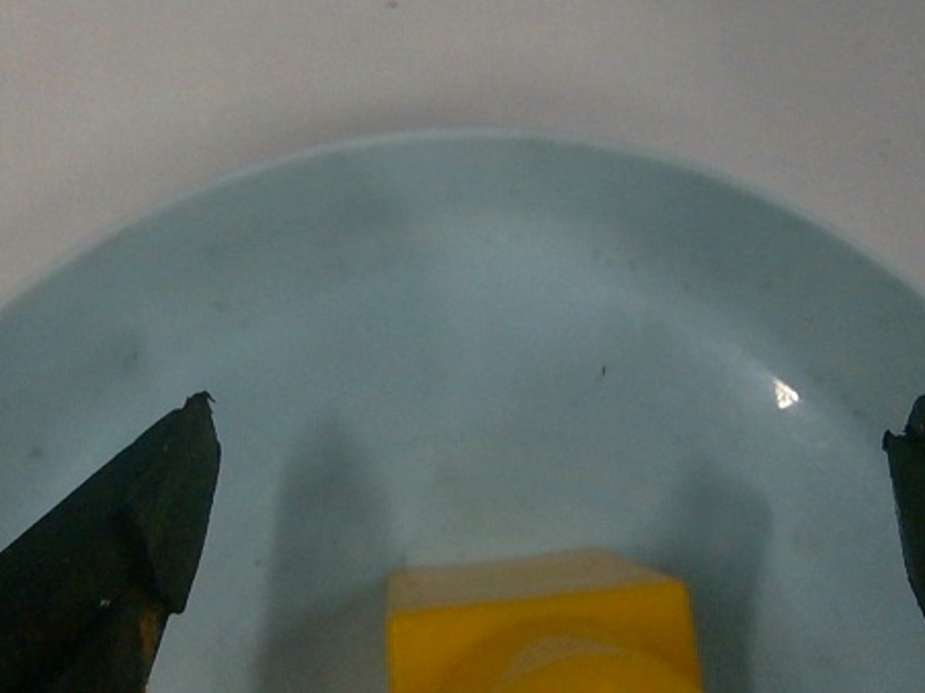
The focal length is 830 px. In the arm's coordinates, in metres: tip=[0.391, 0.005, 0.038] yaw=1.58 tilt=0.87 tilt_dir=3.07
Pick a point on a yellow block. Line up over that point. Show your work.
Yellow block: pixel (544, 646)
Going straight down, the gripper lands at: (524, 459)
Gap right in the picture ≈ -0.004 m
Gap up in the picture ≈ -0.021 m
Picture right, in the arm's axes = (cos(yaw), sin(yaw)) = (cos(1.58), sin(1.58)) = (-0.009, 1.000)
Picture up, in the arm's axes = (-sin(yaw), cos(yaw)) = (-1.000, -0.009)
Move = gap right * picture right + gap up * picture up = -0.004 * (-0.009, 1.000) + (-0.021) * (-1.000, -0.009) = (0.021, -0.004) m
Goal = tip + move = (0.391, 0.005) + (0.021, -0.004) = (0.412, 0.001) m
Length of the move = sqrt(0.021^2 + (-0.004)^2) = 0.021 m
Lined up to begin with (within 0.02 m)? 0.021 >= 0.02, so no
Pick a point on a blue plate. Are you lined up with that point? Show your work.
Blue plate: pixel (483, 320)
Going straight down, the gripper lands at: (524, 459)
Gap right in the picture ≈ -0.006 m
Gap up in the picture ≈ 0.021 m
Picture right, in the arm's axes = (cos(yaw), sin(yaw)) = (cos(1.58), sin(1.58)) = (-0.009, 1.000)
Picture up, in the arm's axes = (-sin(yaw), cos(yaw)) = (-1.000, -0.009)
Move = gap right * picture right + gap up * picture up = -0.006 * (-0.009, 1.000) + 0.021 * (-1.000, -0.009) = (-0.021, -0.006) m
Goal = tip + move = (0.391, 0.005) + (-0.021, -0.006) = (0.370, -0.001) m
Length of the move = sqrt((-0.021)^2 + (-0.006)^2) = 0.022 m
Lined up (within 0.02 m)? 0.022 >= 0.02, so no
